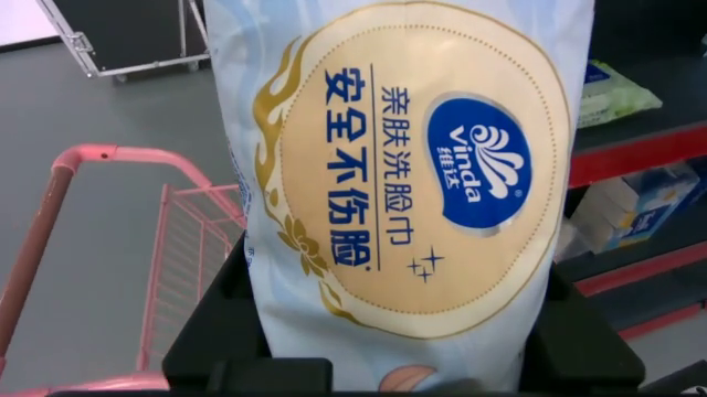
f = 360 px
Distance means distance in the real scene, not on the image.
Please give distance of the point at 630,328 from the point at 586,163. Tell me briefly.
Looks like 0.885 m.
At what distance from the camera does the point at 586,163 appear? Tell me briefly.
Approximately 0.417 m.
distance camera the point at 630,328
Tell me briefly.
1.014 m.
Does the point at 589,162 appear closer to the camera than the point at 675,303 in this picture?
Yes
How far apart are the point at 589,162 and the point at 675,303 in real space, point to point? Tell me briefly.
Approximately 0.975 m.
